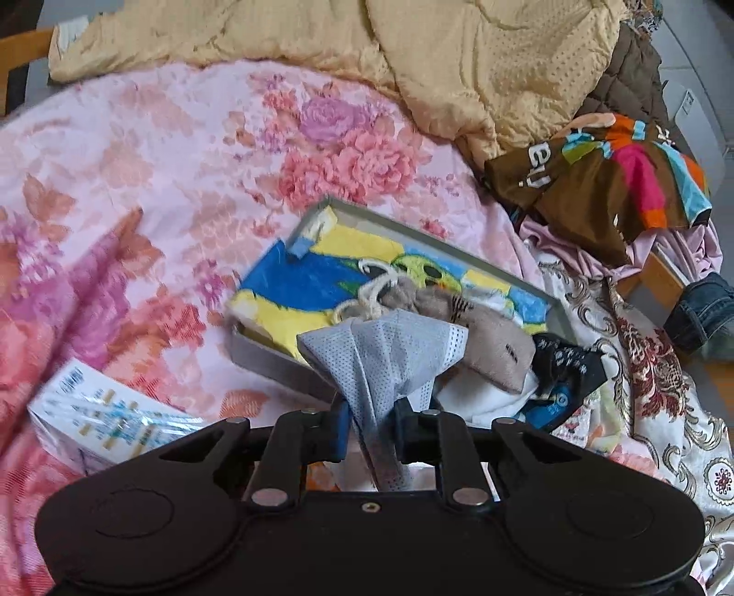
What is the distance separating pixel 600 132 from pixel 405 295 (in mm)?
640

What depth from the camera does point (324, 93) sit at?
52.1cm

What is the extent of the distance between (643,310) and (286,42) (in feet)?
2.725

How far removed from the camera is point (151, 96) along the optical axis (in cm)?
32.7

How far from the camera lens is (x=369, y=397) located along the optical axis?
0.395 feet

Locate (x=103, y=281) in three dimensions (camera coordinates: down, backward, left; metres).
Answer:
(-0.026, -0.196, 0.197)

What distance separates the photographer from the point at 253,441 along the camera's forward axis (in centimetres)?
8.8

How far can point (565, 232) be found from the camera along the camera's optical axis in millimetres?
514

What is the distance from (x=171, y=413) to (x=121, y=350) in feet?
0.233

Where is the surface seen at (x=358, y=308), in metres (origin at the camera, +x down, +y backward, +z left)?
(-0.007, -0.292, 0.011)

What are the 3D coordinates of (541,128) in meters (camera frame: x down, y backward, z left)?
(-0.403, -0.588, -0.362)

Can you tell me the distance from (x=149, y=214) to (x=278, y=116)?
1.107 feet

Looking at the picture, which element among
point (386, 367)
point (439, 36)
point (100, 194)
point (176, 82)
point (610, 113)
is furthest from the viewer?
point (439, 36)

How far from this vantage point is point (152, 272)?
0.782ft

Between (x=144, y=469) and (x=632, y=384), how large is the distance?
501 mm

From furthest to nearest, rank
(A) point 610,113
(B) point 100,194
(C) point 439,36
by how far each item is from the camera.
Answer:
(C) point 439,36 → (A) point 610,113 → (B) point 100,194

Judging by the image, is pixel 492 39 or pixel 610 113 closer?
pixel 610 113

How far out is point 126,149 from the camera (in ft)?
0.865

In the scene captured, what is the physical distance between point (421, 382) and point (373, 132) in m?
0.544

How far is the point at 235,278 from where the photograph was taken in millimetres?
276

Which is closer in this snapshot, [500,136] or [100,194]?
[100,194]

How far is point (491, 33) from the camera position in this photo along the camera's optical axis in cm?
64.3

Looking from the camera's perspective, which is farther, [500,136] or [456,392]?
[500,136]
